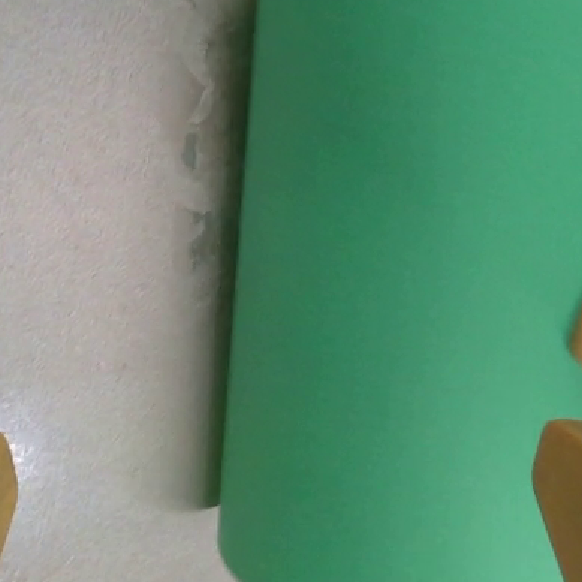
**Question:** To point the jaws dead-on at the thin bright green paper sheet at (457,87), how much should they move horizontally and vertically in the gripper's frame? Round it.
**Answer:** Right 4 cm, up 4 cm.

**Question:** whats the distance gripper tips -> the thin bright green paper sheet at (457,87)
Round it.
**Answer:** 9 cm.

